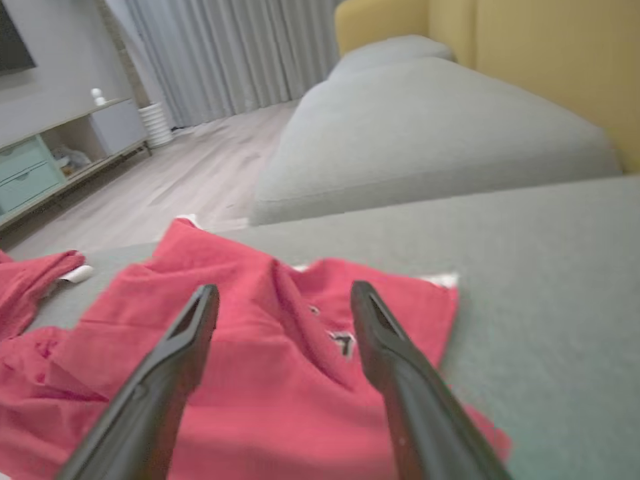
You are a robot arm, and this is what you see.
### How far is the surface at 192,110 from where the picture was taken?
364.4 centimeters

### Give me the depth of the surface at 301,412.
13.1 centimeters

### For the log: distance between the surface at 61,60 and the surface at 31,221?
132.5 centimeters

